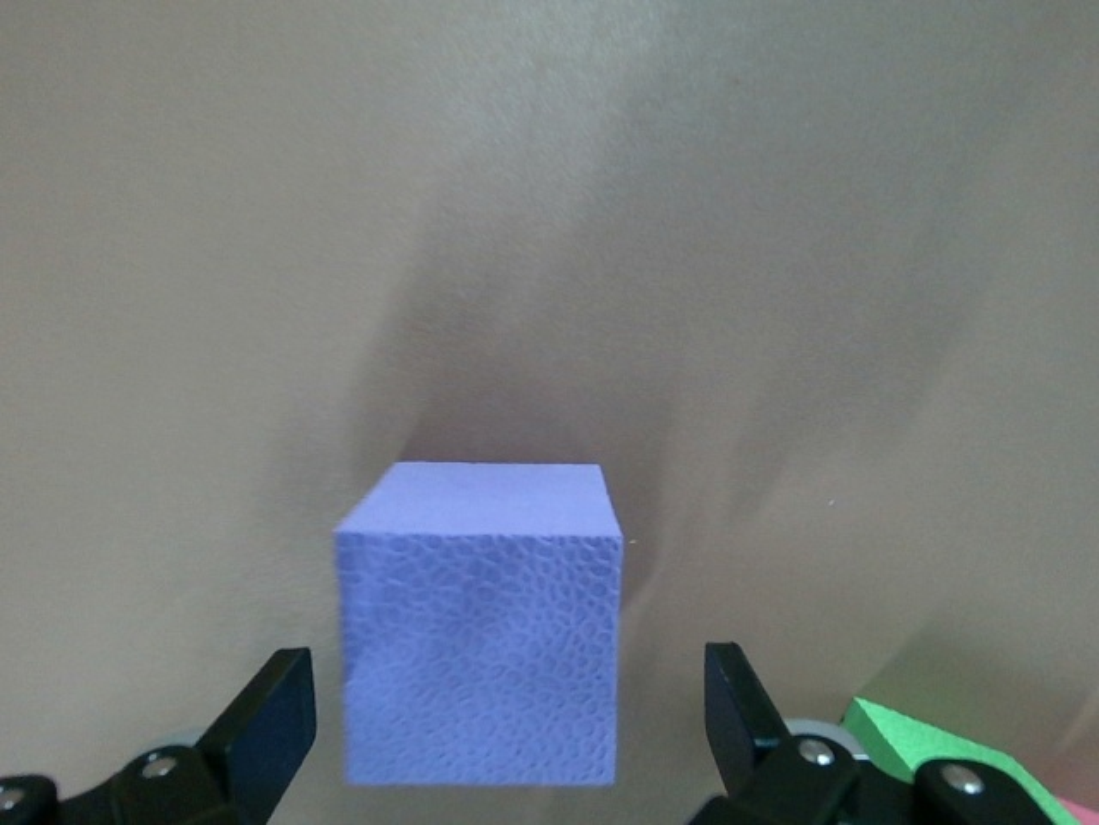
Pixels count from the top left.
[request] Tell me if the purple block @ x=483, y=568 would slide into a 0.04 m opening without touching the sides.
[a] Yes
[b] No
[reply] b
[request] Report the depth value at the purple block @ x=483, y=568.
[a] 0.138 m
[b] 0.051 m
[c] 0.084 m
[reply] a
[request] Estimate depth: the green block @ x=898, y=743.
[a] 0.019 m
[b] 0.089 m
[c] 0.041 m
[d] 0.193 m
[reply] d
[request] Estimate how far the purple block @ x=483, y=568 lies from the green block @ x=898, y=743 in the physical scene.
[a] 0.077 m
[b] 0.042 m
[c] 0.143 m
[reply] c
